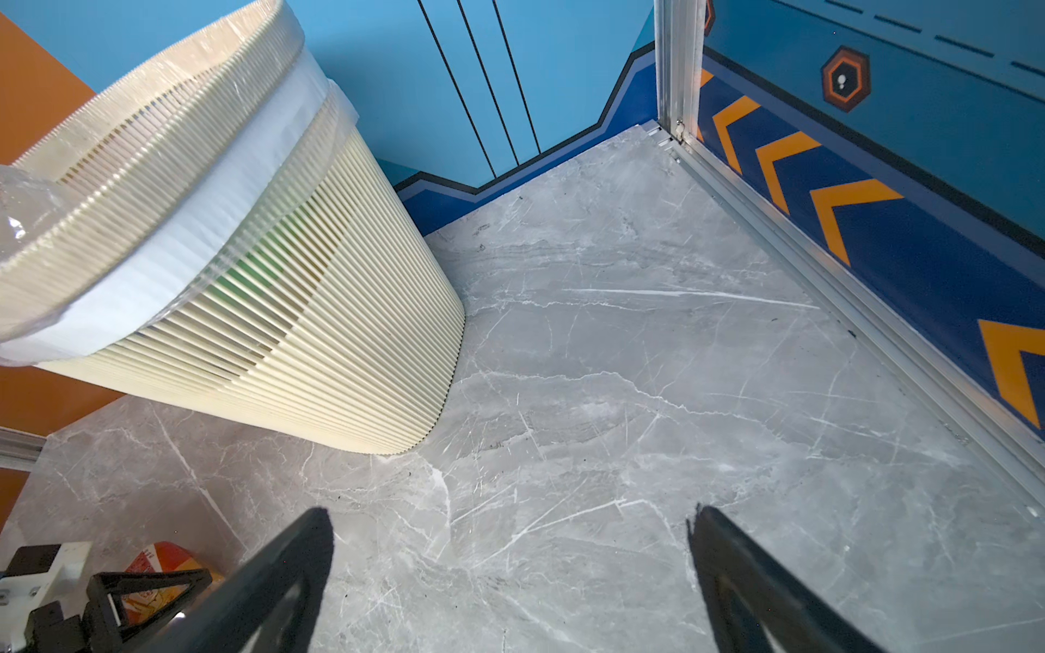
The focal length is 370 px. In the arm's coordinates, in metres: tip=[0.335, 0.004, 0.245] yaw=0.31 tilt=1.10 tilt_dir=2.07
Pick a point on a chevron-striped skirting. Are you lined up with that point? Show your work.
Chevron-striped skirting: pixel (848, 215)
Spot straight below the gripper: (615, 562)
Error right in the picture ≈ 0.256 m
Error up in the picture ≈ 0.252 m
Picture right, in the arm's axes = (cos(yaw), sin(yaw)) = (cos(0.31), sin(0.31)) = (0.952, 0.305)
Picture up, in the arm's axes = (-sin(yaw), cos(yaw)) = (-0.305, 0.952)
Move = error right × picture right + error up × picture up = 0.256 × (0.952, 0.305) + 0.252 × (-0.305, 0.952) = (0.167, 0.318) m
New position = tip + move = (0.335, 0.004) + (0.167, 0.318) = (0.502, 0.322) m
Length of the move = √(0.167² + 0.318²) = 0.359 m
Lined up (within 0.02 m)? 0.359 ≥ 0.02, so no
